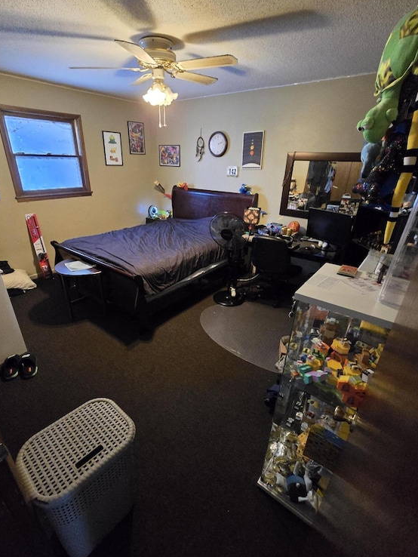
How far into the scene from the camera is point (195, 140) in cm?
408

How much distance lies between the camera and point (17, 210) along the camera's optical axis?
3216mm

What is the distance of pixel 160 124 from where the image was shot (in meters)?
3.90

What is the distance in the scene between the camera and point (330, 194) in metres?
3.09

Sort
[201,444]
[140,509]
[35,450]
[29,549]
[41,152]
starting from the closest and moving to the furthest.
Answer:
[29,549] → [35,450] → [140,509] → [201,444] → [41,152]

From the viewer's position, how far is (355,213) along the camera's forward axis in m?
2.70

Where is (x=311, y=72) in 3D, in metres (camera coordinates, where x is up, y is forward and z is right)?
(2.15, 2.67, 1.07)

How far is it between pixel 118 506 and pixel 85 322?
186 cm

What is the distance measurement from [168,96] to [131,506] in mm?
2938

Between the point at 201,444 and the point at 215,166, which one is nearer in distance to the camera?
the point at 201,444

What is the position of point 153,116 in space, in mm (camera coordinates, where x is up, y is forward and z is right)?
(2844, 4375, -986)

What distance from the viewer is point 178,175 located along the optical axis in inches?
177

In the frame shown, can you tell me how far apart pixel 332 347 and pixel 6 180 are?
399 cm

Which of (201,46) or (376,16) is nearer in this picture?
(376,16)

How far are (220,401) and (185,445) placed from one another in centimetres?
40

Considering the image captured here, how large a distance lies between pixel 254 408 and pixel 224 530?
71 cm

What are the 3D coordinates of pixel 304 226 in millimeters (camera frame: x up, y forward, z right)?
(713, 3458, 1297)

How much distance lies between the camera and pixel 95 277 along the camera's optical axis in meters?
2.70

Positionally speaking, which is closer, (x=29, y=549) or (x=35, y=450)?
(x=29, y=549)

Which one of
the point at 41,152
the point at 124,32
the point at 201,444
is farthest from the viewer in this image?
the point at 41,152

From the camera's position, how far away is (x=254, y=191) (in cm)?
373

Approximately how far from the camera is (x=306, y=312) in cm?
123

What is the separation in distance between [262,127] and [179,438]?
3.69m
